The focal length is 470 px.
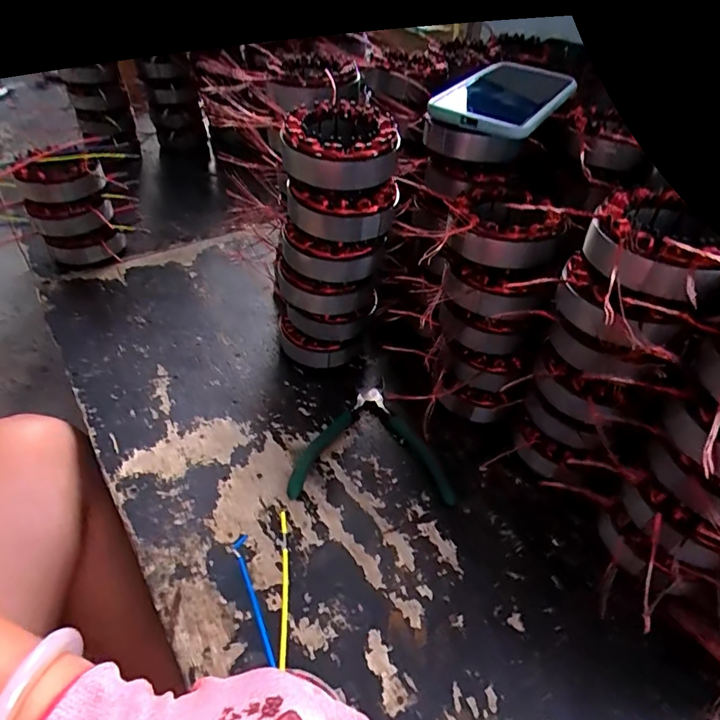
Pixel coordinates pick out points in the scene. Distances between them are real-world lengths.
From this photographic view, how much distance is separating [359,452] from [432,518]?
8.4 centimetres

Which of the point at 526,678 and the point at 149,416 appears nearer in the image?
the point at 526,678

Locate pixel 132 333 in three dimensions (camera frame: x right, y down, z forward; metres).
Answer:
(-0.242, -0.028, 0.502)

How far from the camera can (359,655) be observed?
0.30 meters

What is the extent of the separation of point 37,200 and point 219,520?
17.93 inches

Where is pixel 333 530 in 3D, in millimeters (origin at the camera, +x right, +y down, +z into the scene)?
(-20, 130, 360)

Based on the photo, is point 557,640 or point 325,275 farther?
point 325,275

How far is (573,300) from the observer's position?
0.31 metres

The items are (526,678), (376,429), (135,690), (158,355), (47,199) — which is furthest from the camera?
(47,199)

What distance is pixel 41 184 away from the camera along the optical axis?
0.52 meters

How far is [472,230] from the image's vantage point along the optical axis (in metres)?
0.34

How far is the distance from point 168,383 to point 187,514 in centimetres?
14.3

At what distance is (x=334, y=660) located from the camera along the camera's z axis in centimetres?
29.8

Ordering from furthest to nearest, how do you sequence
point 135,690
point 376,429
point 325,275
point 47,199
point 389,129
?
point 47,199, point 376,429, point 325,275, point 389,129, point 135,690

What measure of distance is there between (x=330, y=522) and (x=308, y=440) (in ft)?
0.26

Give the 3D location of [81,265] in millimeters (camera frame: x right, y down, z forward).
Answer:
(-348, -118, 587)

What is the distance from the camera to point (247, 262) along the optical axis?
57.6 cm

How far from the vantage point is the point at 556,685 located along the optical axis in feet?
0.97

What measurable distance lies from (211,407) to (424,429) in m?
0.20

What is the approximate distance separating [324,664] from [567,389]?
249 millimetres

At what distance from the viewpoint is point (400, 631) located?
0.31 m

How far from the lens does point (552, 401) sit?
0.35 metres

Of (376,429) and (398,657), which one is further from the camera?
(376,429)
